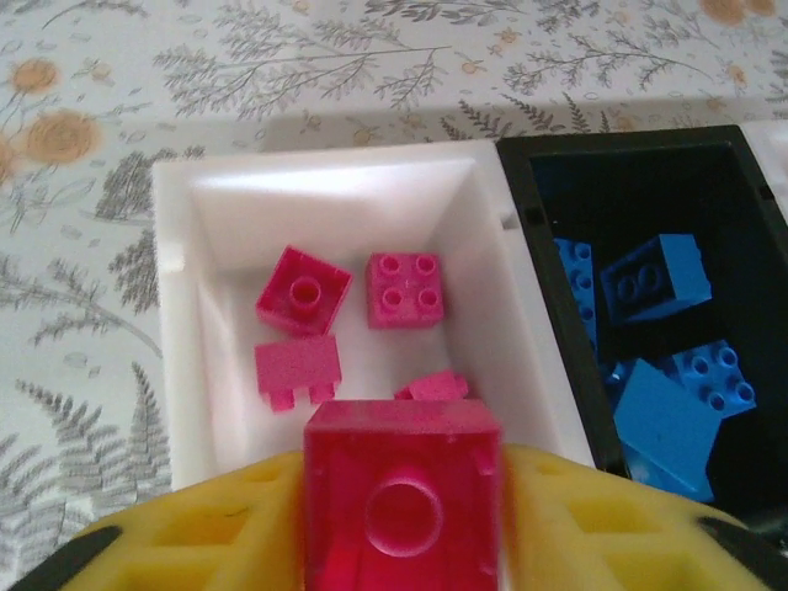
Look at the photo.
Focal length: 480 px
**Told to pick the object farther right in the photo, which should the robot choose: the pink lego at pixel 403,473 or the blue brick at pixel 663,424?**
The blue brick

**Viewing this photo on a small screen that starts at the top and scrolls down, which of the pink brick at pixel 403,282 or the pink lego at pixel 403,473 comes into view last?**
The pink lego

**To make the blue brick at pixel 663,424 bump the pink brick at pixel 403,282 by a sideways shove, should the shove go rightward or leftward, as the camera sees it?**
Leftward

**Suppose you list the objects from nearest to farthest relative to the camera. Is the pink lego at pixel 403,473 listed earlier than the blue lego at pixel 658,282?**
Yes

**For the pink lego at pixel 403,473 and the pink brick at pixel 403,282 to be equally far from the camera by moving only the pink lego at pixel 403,473, should the pink lego at pixel 403,473 go away from the camera or toward the camera?**
Away from the camera

